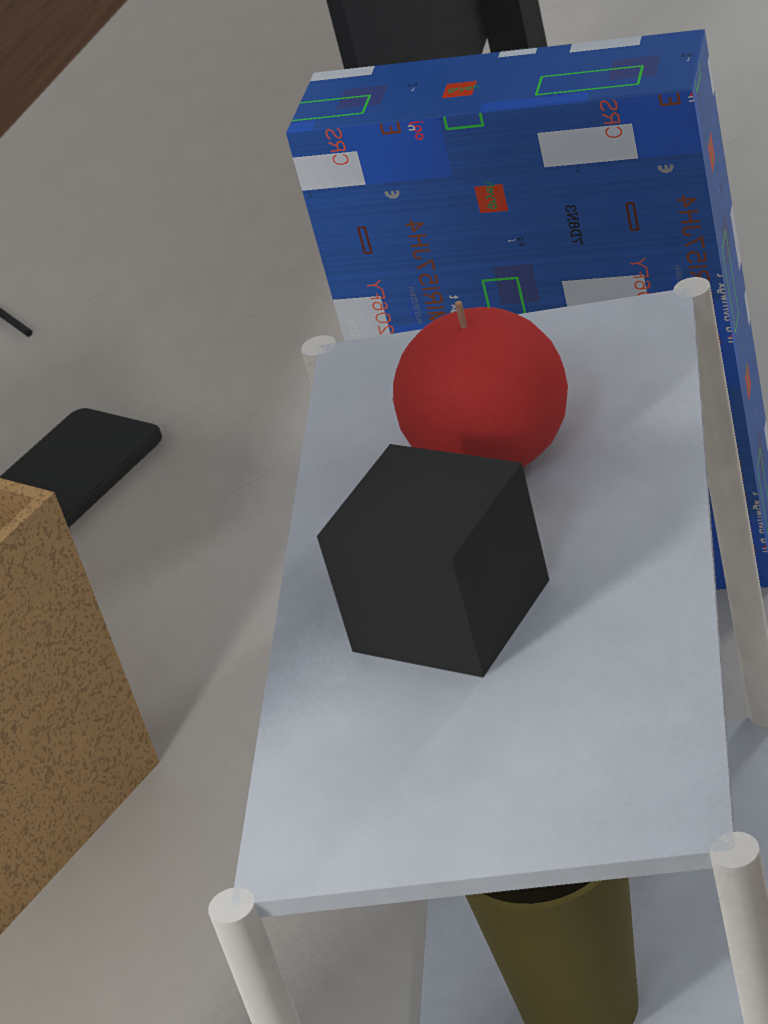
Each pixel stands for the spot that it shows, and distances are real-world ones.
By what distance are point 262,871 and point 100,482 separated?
2.111 feet

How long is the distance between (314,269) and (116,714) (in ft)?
1.525

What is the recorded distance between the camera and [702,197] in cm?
101.3

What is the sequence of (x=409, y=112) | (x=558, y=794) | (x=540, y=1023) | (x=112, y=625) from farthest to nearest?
(x=112, y=625), (x=409, y=112), (x=540, y=1023), (x=558, y=794)

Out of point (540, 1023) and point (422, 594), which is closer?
point (422, 594)

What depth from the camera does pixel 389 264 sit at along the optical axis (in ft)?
3.506

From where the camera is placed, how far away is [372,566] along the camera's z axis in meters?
0.760

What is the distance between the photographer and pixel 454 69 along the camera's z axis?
1046mm

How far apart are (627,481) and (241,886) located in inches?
8.58

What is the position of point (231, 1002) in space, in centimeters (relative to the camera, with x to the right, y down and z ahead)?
(-6.6, 21.3, 100.8)

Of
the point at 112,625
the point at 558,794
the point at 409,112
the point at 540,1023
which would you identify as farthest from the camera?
the point at 112,625

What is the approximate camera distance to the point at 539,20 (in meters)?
1.509

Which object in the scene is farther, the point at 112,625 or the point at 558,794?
the point at 112,625

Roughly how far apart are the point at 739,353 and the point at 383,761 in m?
0.398

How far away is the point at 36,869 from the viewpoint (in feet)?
3.560

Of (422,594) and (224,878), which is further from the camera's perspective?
(224,878)

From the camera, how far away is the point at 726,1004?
0.938 m

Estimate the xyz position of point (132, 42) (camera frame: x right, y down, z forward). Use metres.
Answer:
(-0.199, -0.372, 1.837)

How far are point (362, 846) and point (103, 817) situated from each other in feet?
1.383

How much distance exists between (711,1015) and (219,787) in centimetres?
28.9

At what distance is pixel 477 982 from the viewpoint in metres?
0.977

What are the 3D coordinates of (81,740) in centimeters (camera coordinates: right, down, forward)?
(-14.3, 10.8, 109.3)

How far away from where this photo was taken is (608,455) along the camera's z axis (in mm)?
850
